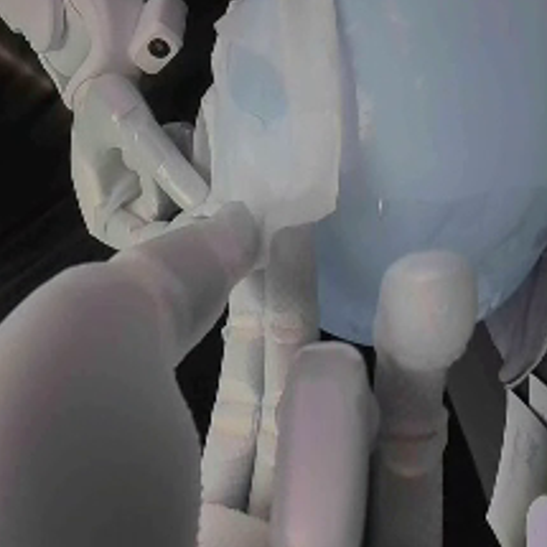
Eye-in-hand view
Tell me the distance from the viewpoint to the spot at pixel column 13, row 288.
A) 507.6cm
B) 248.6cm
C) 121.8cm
C
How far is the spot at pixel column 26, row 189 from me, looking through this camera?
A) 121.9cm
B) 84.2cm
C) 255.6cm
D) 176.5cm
A
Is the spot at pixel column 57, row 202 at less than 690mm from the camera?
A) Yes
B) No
B
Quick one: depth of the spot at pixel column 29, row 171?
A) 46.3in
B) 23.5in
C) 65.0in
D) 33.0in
A
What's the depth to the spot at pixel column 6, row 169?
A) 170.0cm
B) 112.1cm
B
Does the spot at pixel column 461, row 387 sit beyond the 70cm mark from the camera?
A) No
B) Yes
A
